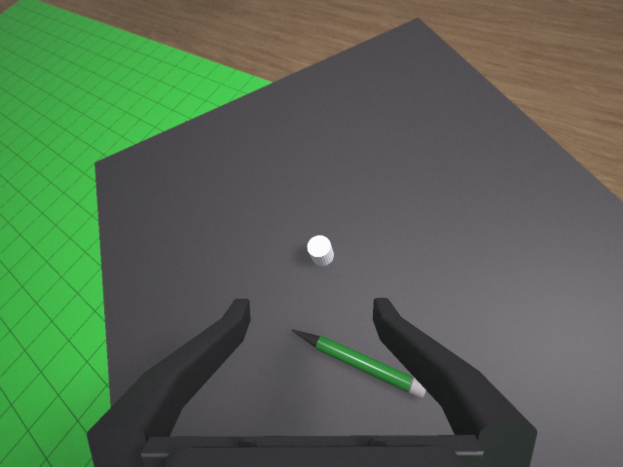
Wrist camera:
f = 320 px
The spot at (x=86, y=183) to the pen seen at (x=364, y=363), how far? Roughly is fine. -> 0.35 m
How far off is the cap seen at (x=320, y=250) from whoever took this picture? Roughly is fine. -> 0.25 m
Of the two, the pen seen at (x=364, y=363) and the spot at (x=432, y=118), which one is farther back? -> the spot at (x=432, y=118)
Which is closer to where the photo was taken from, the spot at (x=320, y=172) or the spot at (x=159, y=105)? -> the spot at (x=320, y=172)
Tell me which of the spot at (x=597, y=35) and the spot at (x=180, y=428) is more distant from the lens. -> the spot at (x=597, y=35)
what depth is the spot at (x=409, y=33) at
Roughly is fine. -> 0.37 m
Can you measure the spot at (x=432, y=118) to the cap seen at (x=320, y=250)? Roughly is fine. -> 0.18 m
